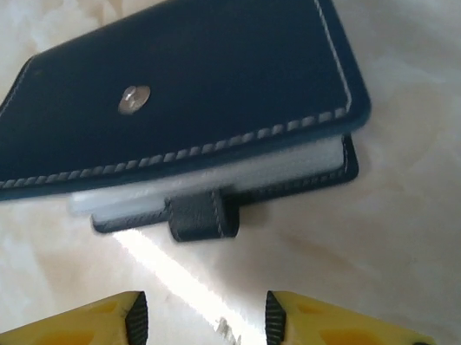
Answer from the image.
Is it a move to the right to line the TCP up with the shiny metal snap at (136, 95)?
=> No.
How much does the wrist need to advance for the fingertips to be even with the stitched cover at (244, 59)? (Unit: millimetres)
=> 17
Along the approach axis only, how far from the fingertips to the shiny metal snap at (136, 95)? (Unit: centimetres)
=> 2.1
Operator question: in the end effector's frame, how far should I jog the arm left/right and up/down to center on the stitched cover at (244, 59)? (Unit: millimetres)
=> right by 9, up by 63
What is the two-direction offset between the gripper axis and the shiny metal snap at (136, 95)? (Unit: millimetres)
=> left by 18, up by 53
